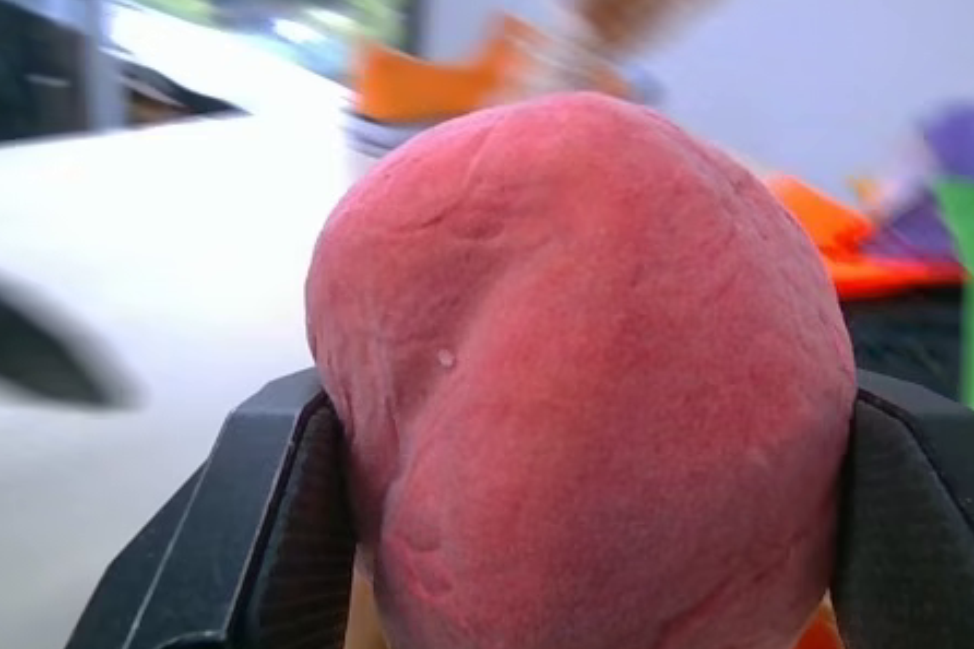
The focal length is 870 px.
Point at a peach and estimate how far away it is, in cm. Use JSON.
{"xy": [581, 416], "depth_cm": 7.3}
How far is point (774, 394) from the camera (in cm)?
7.7
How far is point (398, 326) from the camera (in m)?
0.081
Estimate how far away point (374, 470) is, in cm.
8.2
